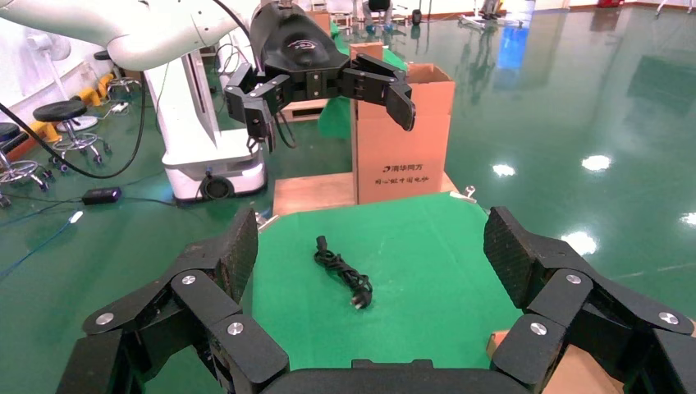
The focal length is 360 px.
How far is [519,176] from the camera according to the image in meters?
2.35

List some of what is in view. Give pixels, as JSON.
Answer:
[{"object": "power cord", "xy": [344, 277]}, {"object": "taller brown carton", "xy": [402, 135]}]

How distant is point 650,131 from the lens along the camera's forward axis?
2.79 m

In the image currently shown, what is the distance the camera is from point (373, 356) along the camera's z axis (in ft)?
2.00

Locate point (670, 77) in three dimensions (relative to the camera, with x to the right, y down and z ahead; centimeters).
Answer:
(340.6, -131.1, 376.8)

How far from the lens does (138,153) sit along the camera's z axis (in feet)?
10.10

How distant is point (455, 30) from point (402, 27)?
3.081 ft

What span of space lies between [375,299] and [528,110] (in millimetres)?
3137

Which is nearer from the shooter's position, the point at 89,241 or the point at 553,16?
the point at 89,241

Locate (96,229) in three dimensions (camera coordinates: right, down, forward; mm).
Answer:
(-1595, 179, 2230)

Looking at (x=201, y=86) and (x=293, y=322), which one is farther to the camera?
(x=201, y=86)

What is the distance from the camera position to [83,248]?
2.09 meters

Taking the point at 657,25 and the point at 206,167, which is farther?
the point at 657,25

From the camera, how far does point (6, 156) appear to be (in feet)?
9.75

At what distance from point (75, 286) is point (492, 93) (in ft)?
12.15

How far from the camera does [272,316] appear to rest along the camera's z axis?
2.268 feet

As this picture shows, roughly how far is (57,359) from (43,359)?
5.5cm

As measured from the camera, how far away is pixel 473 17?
6.13 m
